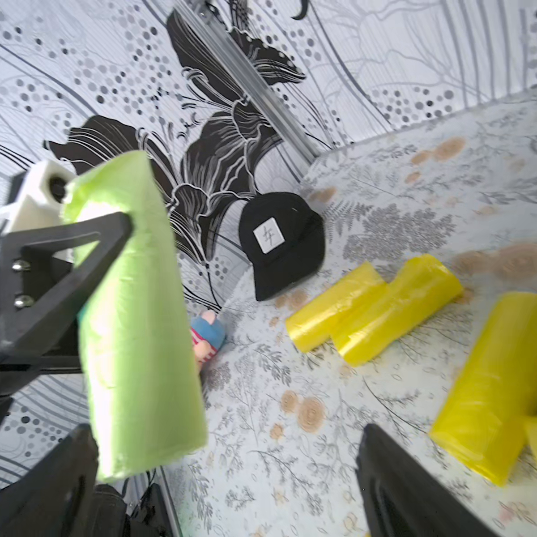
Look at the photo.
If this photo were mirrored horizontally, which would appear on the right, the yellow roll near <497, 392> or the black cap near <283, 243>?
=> The black cap.
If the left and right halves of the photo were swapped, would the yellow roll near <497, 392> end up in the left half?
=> Yes.
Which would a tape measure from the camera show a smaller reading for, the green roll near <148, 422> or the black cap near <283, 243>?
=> The green roll.
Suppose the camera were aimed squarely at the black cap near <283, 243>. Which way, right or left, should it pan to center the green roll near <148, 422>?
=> Left.
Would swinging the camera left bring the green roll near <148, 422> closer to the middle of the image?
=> Yes.
